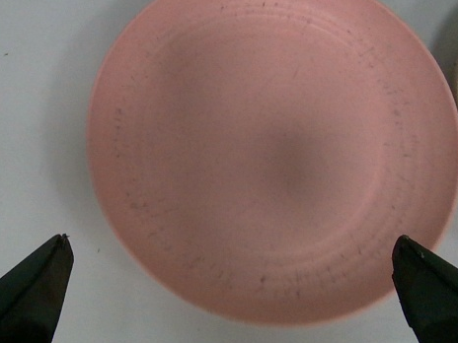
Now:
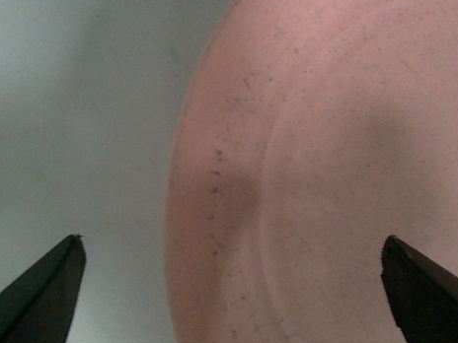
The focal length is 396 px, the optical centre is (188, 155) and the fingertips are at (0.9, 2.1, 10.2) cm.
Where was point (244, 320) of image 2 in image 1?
[134, 190]
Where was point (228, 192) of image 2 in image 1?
[125, 129]
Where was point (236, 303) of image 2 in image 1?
[129, 181]
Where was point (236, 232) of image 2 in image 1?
[129, 147]
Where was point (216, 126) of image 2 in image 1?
[117, 97]
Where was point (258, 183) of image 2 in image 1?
[141, 126]
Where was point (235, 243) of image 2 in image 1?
[128, 153]
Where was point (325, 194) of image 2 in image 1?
[176, 130]
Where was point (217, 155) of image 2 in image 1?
[118, 111]
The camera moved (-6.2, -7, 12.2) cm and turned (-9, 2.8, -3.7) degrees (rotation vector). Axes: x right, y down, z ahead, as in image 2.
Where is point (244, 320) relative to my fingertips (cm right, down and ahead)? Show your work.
Same point in image 1: (134, 190)
Lens distortion: small
Corrected for the turn = (134, 190) rotated by (9, -2.8, 3.7) degrees = (114, 124)
Shift in y = 124 - 320 = -196 px
Pixels from centre = 124 - 155 = -31 px
Depth = (focal length * move down - pixels from centre * move ahead) / shift = (396 * (-7) - (-31) * 12.2) / (-196) = (-2772 - (-378.2)) / (-196) = -2393.8 / (-196) = 12.2 cm
Right of the camera = (x - centre x) * depth / focal length = (244 - 188) * 12.2 / 396 = 1.7 cm
Down from the camera = (y - centre y) * depth / focal length = (320 - 155) * 12.2 / 396 = 5.1 cm
Offset = (right, down, depth) - fingertips = (1.7, 5.1, 12.2) - (0.9, 2.1, 10.2) = (0.8, 3.0, 2.0) cm
Between the fingers? no
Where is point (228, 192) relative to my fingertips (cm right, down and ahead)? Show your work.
Same point in image 1: (125, 129)
Lens distortion: small
Corrected for the turn = (125, 129) rotated by (9, -2.8, 3.7) degrees = (107, 60)
Shift in y = 60 - 192 = -132 px
Pixels from centre = 60 - 155 = -95 px
Depth = (focal length * move down - pixels from centre * move ahead) / shift = (396 * (-7) - (-95) * 12.2) / (-132) = (-2772 - (-1159)) / (-132) = -1613 / (-132) = 12.2 cm
Right of the camera = (x - centre x) * depth / focal length = (228 - 188) * 12.2 / 396 = 1.2 cm
Down from the camera = (y - centre y) * depth / focal length = (192 - 155) * 12.2 / 396 = 1.1 cm
Offset = (right, down, depth) - fingertips = (1.2, 1.1, 12.2) - (0.9, 2.1, 10.2) = (0.3, -1.0, 2.0) cm
Between the fingers? no
